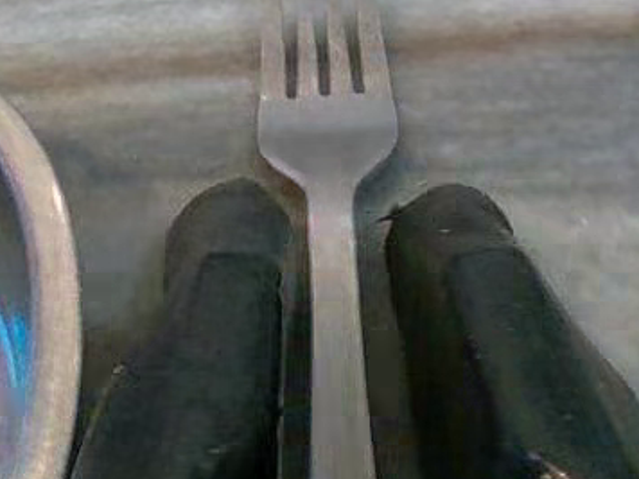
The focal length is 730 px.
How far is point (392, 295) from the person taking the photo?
0.105m

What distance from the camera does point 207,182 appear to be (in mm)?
112

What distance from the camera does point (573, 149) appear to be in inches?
4.34

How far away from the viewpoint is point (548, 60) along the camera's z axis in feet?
0.397

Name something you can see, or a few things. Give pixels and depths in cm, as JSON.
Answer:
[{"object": "slim silver fork", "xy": [323, 106], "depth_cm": 12.1}]

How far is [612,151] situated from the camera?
109mm

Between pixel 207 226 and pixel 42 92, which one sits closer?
pixel 207 226

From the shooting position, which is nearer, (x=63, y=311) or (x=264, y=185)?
(x=63, y=311)

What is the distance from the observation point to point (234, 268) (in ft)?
0.262

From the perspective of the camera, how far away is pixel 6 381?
0.105 metres

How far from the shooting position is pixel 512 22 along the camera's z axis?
0.416 ft

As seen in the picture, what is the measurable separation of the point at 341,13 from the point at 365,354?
0.217 feet

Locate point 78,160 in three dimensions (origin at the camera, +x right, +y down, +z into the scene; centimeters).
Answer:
(-4.0, -1.3, 11.7)

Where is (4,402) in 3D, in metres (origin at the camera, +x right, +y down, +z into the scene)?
(-0.045, 0.023, 0.102)

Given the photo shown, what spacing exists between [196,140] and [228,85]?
14 mm

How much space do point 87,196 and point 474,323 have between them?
0.066 metres

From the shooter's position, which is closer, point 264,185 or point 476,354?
point 476,354

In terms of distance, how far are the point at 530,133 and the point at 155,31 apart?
0.237 feet
